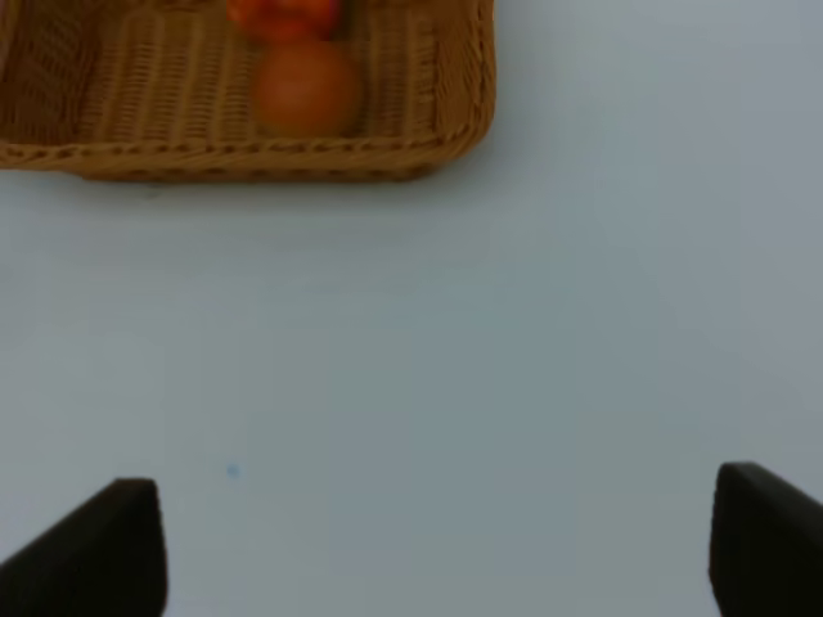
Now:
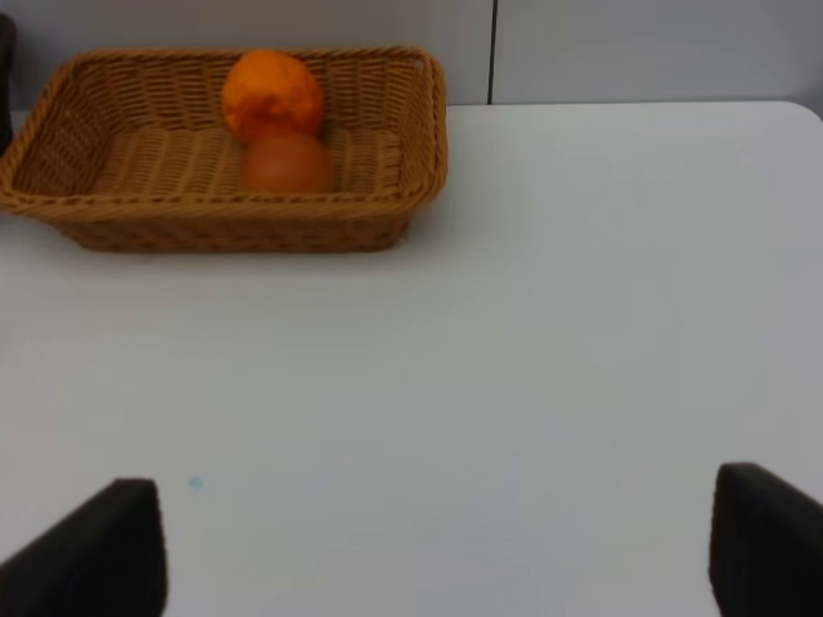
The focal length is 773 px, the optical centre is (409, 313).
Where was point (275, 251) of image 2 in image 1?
[298, 183]
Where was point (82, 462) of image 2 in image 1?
[116, 448]
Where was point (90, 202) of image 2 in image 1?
[87, 152]
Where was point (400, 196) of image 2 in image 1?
[442, 141]
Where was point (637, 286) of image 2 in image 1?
[706, 228]
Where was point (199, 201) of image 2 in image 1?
[210, 149]
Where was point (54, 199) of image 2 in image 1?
[46, 150]
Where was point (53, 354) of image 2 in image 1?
[69, 316]
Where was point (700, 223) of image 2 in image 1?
[783, 140]
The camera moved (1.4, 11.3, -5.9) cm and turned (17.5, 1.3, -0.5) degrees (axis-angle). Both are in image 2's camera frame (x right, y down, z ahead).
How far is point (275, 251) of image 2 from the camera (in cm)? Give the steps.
Match in image 1: (298, 183)
Lens distortion: small
Corrected for the turn = (298, 183) rotated by (-17.5, -1.3, 0.5) degrees = (281, 420)
Shift in y = 420 - 251 = 169 px
Pixels from centre = 420 - 313 = 107 px
Depth = (focal length × move down - pixels from centre × move ahead) / shift = (773 × 11.3 - 107 × (-5.9)) / 169 = (8734.9 - (-631.3)) / 169 = 9366.2 / 169 = 55.4 cm
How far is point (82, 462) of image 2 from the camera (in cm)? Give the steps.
Match in image 1: (116, 448)
Lens distortion: small
Corrected for the turn = (116, 448) rotated by (-17.5, -1.3, 0.5) degrees = (60, 713)
Shift in y = 713 - 462 = 251 px
Pixels from centre = 713 - 313 = 400 px
Depth = (focal length × move down - pixels from centre × move ahead) / shift = (773 × 11.3 - 400 × (-5.9)) / 251 = (8734.9 - (-2360)) / 251 = 11094.9 / 251 = 44.2 cm
